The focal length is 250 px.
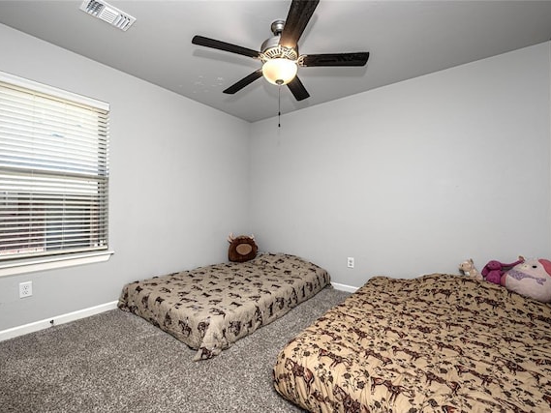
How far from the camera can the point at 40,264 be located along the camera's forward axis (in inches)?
81.2

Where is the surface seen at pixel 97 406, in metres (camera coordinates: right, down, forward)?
(-0.97, 1.08, 1.32)

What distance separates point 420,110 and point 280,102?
5.40 feet

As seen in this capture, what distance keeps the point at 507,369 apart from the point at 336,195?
2.25 metres

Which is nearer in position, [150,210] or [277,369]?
[277,369]

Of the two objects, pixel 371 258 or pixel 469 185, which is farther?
pixel 371 258

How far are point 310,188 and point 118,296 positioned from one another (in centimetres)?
261

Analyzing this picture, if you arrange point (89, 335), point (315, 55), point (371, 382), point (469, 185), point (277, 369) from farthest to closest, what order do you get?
point (469, 185), point (89, 335), point (315, 55), point (277, 369), point (371, 382)

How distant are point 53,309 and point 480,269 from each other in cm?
391

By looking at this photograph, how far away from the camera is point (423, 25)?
1967 mm

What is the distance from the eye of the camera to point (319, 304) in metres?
2.75

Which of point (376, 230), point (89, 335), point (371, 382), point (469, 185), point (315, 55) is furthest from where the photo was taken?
point (376, 230)

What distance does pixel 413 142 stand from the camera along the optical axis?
277cm

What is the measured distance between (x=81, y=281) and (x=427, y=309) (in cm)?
306

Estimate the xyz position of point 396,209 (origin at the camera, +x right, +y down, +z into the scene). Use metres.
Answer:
(1.36, 0.03, 2.87)

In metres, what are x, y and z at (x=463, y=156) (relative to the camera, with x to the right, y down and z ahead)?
(1.83, -0.49, 2.51)

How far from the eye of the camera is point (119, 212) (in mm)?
2591

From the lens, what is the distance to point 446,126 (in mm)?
2592

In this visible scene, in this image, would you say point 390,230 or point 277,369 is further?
point 390,230

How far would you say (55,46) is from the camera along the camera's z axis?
7.05 feet

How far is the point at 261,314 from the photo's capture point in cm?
225

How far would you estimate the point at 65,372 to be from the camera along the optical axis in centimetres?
156

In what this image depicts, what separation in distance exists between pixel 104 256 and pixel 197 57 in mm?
2158
